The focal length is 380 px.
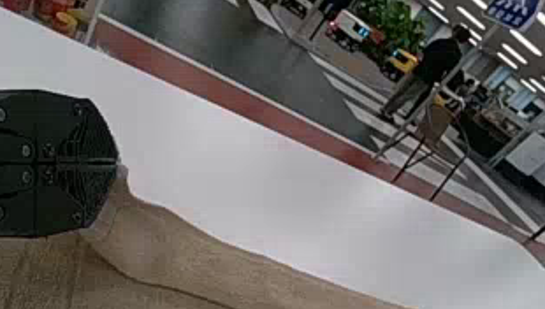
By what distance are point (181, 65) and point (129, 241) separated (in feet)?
9.292

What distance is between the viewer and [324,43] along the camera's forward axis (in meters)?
7.520

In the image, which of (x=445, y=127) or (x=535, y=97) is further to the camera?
(x=535, y=97)

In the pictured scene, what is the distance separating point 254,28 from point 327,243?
5.627 m

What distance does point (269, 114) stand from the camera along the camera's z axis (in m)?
3.174

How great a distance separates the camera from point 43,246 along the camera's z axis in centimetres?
23.0

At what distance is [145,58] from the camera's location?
2614 millimetres

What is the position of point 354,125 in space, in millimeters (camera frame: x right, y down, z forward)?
(933, -333, 4501)

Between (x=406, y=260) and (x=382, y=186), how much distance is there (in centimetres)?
20.1

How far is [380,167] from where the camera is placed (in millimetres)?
3736

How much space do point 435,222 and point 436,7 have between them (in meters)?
7.419

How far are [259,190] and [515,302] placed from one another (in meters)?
0.486

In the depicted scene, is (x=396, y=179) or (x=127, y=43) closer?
(x=127, y=43)

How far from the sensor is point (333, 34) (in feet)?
24.738

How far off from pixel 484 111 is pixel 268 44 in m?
4.281

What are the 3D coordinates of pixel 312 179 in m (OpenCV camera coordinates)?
(0.055, 0.037, 0.552)

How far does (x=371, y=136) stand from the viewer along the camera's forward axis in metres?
4.564

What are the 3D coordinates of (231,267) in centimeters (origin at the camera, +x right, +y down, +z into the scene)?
(-3.4, 9.2, 30.6)

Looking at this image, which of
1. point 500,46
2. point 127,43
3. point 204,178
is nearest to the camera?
point 204,178

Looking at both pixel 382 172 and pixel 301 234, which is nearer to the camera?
pixel 301 234

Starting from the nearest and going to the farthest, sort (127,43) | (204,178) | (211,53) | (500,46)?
(204,178), (127,43), (211,53), (500,46)

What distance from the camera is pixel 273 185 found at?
0.475m

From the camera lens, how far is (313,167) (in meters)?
0.590
